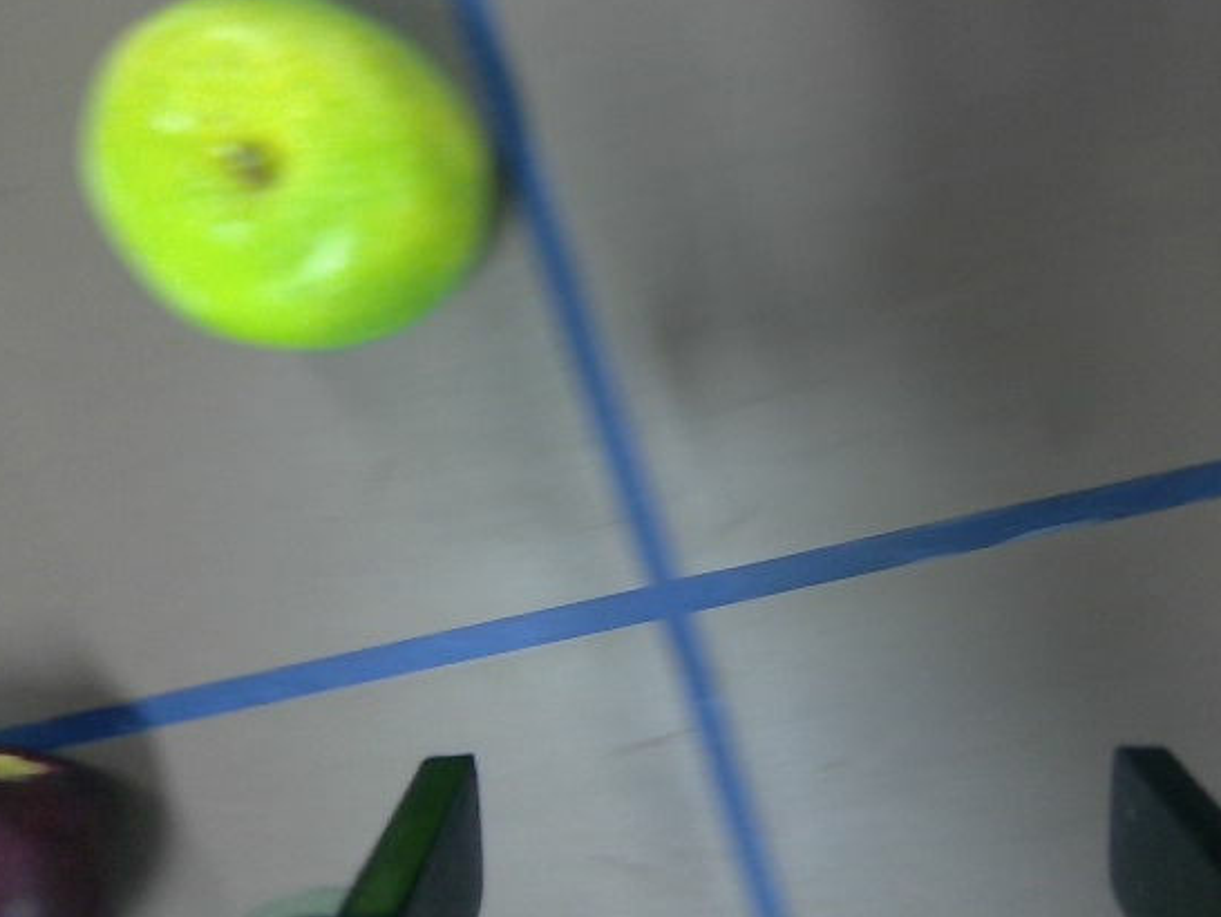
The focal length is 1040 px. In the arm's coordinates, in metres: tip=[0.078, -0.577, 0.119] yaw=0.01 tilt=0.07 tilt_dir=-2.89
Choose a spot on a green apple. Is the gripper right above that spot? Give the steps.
Green apple: at (287, 173)
Going straight down, the gripper lands at: (788, 550)
Error right in the image ~ -0.104 m
Error up in the image ~ 0.099 m
Image right, in the arm's axes = (cos(yaw), sin(yaw)) = (cos(0.01), sin(0.01)) = (1.000, 0.010)
Image up, in the arm's axes = (-sin(yaw), cos(yaw)) = (-0.010, 1.000)
Move = error right * image right + error up * image up = -0.104 * (1.000, 0.010) + 0.099 * (-0.010, 1.000) = (-0.105, 0.098) m
Target = tip + move = (0.078, -0.577) + (-0.105, 0.098) = (-0.027, -0.479) m
Distance to move = sqrt((-0.105)**2 + 0.098**2) = 0.144 m
Lined up (within 0.02 m)? 0.144 >= 0.02, so no
